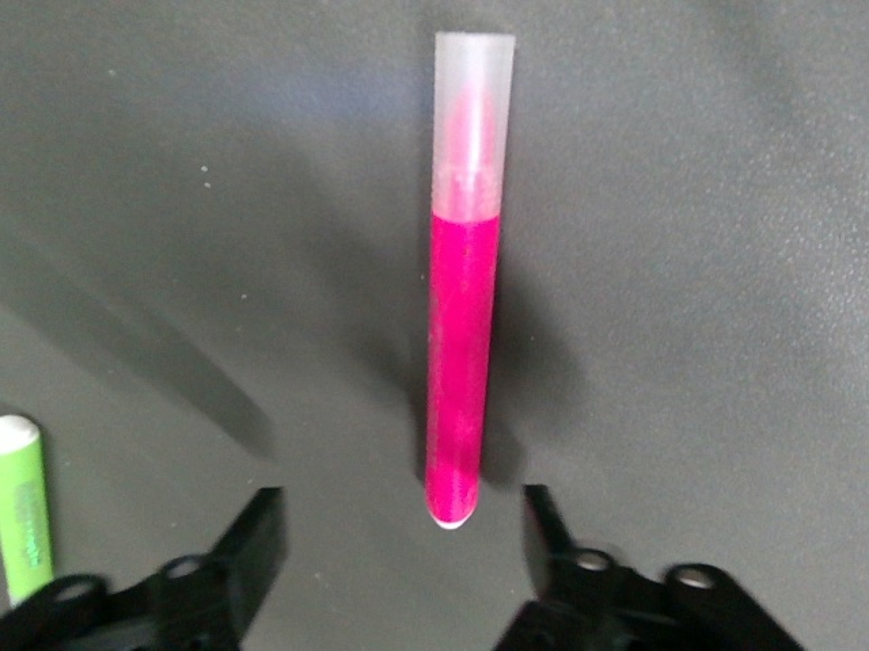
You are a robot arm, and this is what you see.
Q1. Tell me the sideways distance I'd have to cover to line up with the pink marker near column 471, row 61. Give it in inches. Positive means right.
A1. 0.7

